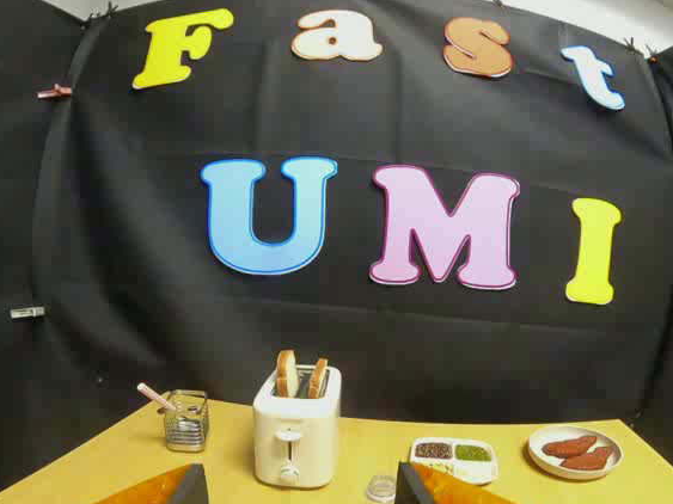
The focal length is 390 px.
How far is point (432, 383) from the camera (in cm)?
86.3
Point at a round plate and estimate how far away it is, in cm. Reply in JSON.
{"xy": [575, 452], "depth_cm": 56.1}
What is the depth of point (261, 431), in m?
0.525
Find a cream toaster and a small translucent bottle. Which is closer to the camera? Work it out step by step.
Cream toaster: at (295, 425), depth ≈ 51.2 cm
Small translucent bottle: at (381, 489), depth ≈ 30.2 cm
Depths: 30.2 < 51.2
Closer to the camera: small translucent bottle
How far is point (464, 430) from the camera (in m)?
0.730
